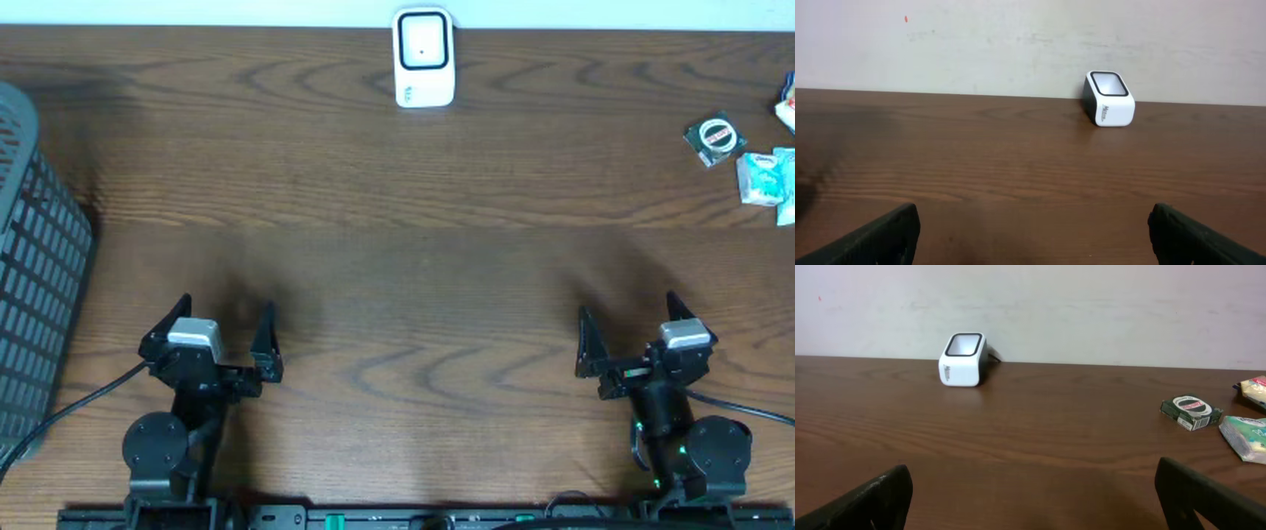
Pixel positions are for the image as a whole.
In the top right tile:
Teleop here, how wide is the scanner located at <1109, 98> so I can set the jaws? Answer in centimetres. Digits only.
=> 12.1
